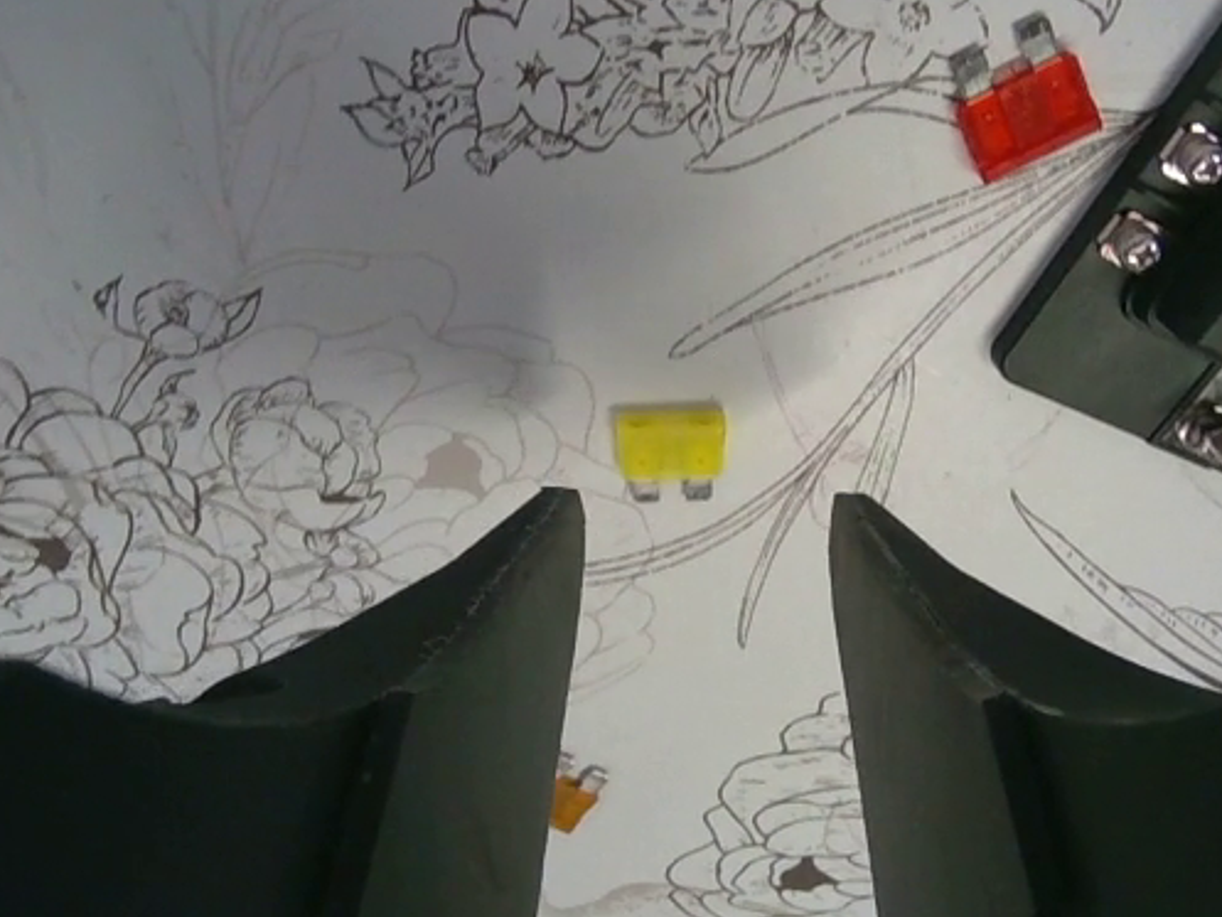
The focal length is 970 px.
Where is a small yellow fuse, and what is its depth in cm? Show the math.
Pixel: (672, 441)
Edge pixels: (618, 452), (724, 452)
Span in the image = 724 - 618 = 106 px
Physical span ≈ 1.9 cm
Distance = focal length × physical span / span in the image = 970 × 1.9 / 106 = 17.4 cm
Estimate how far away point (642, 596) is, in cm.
19.2
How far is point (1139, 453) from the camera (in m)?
0.181
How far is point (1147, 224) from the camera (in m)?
0.148
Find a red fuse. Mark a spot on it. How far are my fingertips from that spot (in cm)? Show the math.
Where the fingertips would meet: pixel (673, 510), depth ≈ 15.0 cm
Red fuse: pixel (1026, 109), depth ≈ 14.1 cm
Ahead = object depth - fingertip depth = 14.1 - 15.0 = -0.9 cm
Right of the fingertips ≈ 5.2 cm
Down from the fingertips ≈ -6.0 cm
Distance = √(ahead² + right² + down²) = √((-0.9)² + 5.2² + (-6.0)²) = 8.0 cm
